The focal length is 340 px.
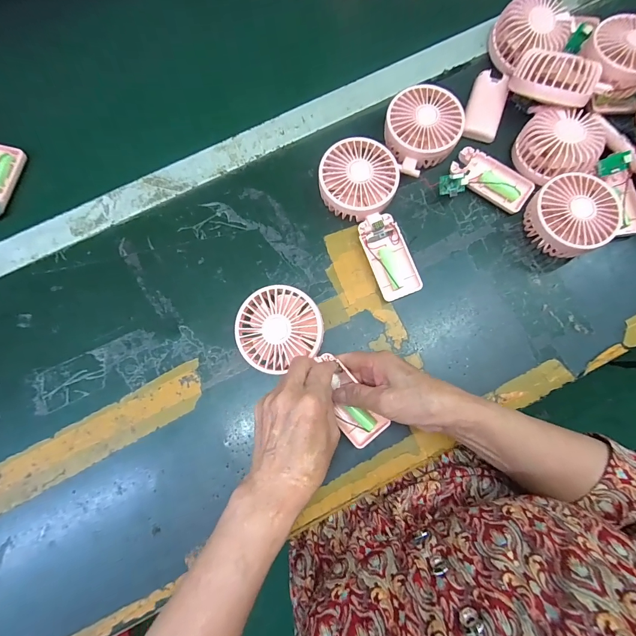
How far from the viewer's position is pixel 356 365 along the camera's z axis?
0.33 metres

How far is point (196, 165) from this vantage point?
0.42 metres

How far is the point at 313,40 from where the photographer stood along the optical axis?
0.53 metres

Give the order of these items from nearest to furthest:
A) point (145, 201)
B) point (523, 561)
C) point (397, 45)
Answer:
point (523, 561) → point (145, 201) → point (397, 45)

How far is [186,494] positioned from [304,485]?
172 millimetres

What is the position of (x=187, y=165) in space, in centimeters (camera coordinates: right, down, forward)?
(-15.7, -18.4, 41.6)

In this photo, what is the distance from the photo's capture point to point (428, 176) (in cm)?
41.2

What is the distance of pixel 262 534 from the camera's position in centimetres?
24.5

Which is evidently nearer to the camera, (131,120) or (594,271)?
(594,271)

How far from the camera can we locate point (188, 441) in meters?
0.37

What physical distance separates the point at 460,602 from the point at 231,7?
29.23 inches

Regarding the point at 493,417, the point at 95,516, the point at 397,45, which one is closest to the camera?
the point at 493,417

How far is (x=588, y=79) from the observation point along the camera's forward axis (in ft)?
1.18

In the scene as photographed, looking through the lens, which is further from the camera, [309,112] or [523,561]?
[309,112]

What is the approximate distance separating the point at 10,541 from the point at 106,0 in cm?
70.6

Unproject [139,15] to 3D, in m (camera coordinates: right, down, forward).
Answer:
(-0.261, -0.446, 0.508)

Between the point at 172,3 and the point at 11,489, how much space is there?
2.191 feet

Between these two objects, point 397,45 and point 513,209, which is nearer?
point 513,209

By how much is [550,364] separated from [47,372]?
0.55m

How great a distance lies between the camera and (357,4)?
19.39 inches

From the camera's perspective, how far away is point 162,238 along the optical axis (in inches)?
16.12

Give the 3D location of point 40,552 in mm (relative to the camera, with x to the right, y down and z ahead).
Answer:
(-278, 236, 351)

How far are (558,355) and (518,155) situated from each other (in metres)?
0.24
